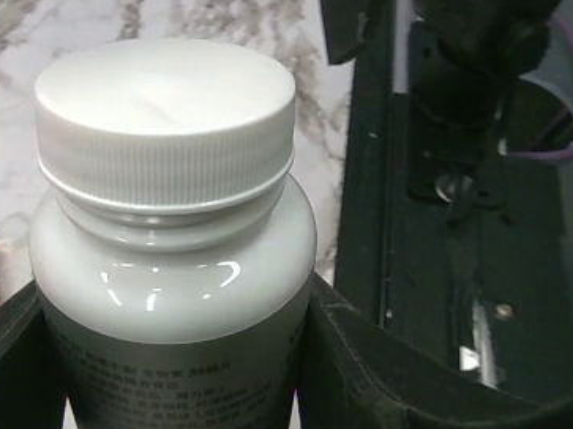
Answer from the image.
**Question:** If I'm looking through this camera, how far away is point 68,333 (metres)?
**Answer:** 0.096 metres.

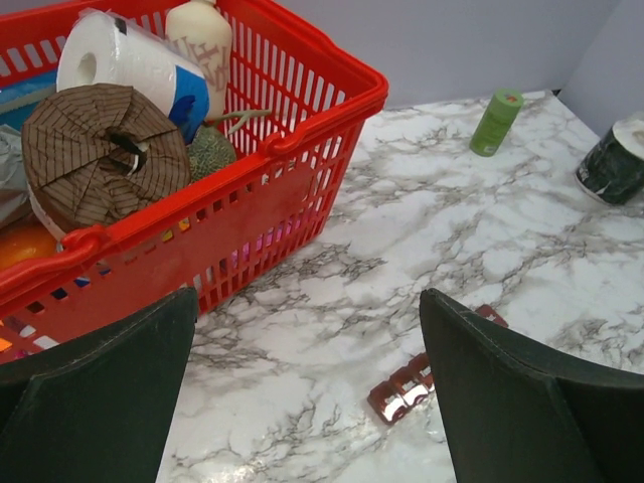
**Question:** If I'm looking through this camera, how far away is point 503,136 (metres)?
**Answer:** 0.675 metres.

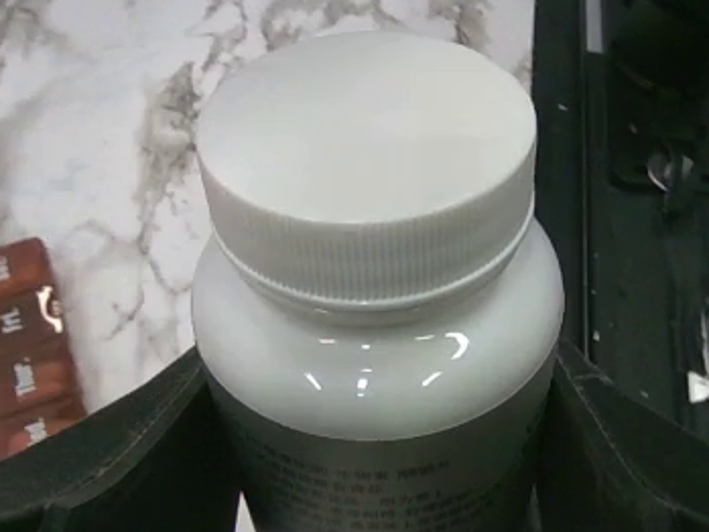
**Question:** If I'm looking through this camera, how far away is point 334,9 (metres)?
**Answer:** 0.515 metres.

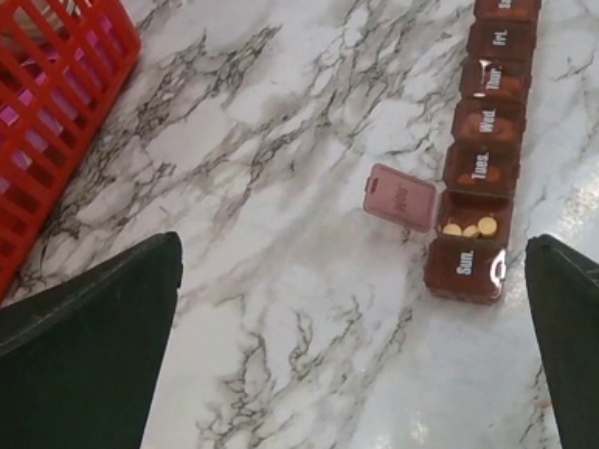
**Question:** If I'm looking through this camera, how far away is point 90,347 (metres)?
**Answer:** 0.111 metres.

